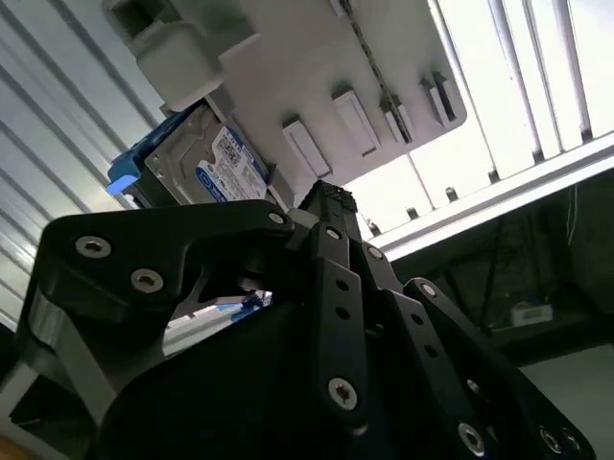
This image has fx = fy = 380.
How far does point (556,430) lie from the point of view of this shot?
roughly 3.3 inches
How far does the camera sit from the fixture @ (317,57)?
roughly 11.4 inches
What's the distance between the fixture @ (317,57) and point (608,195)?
roughly 54.9 inches
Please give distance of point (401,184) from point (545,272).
roughly 53.2 inches
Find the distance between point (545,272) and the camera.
roughly 55.7 inches
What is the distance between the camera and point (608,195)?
roughly 49.5 inches
